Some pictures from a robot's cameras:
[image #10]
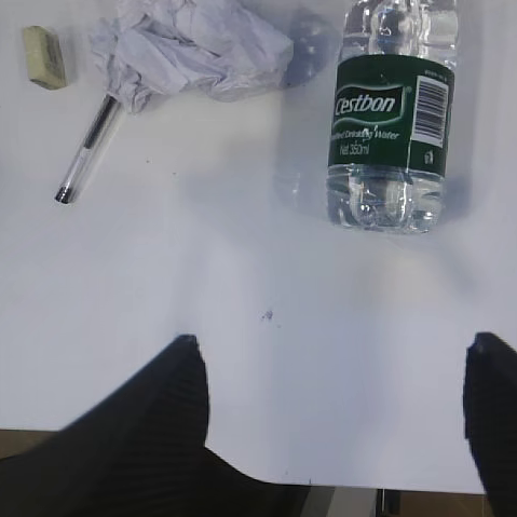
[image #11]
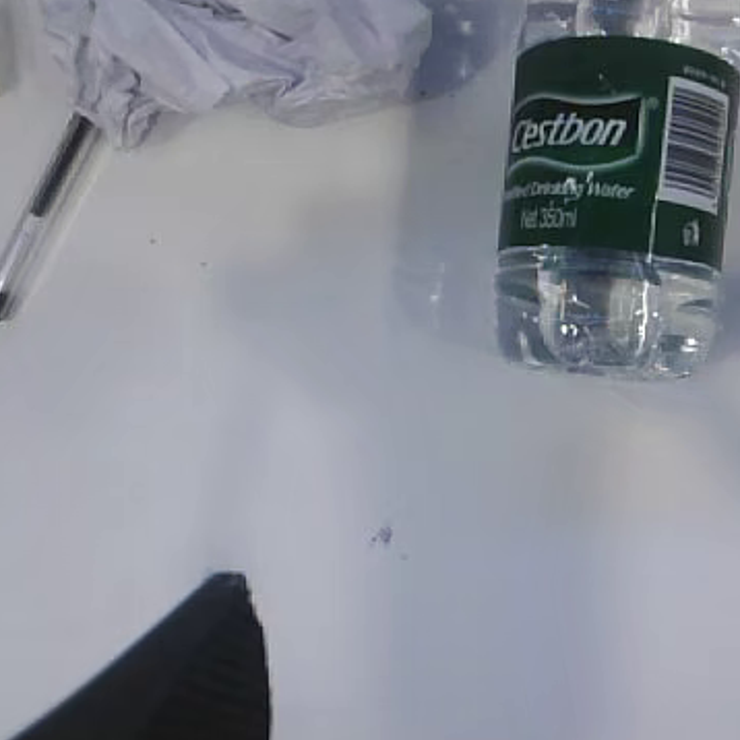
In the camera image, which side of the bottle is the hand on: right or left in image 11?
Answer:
left
